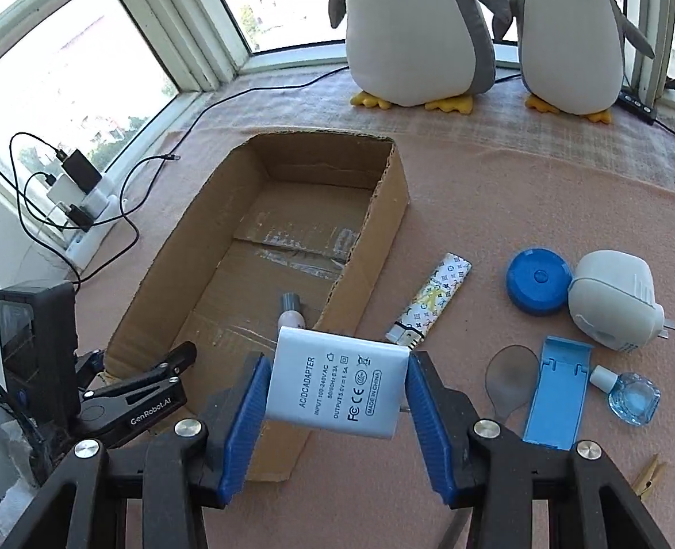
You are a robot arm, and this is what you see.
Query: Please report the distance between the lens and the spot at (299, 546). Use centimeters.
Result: 18.5
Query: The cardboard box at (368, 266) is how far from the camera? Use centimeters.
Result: 24.3
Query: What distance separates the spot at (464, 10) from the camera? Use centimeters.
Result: 27.0
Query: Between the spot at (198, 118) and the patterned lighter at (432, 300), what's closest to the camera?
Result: patterned lighter at (432, 300)
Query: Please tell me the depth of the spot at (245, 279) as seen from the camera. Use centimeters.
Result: 31.0
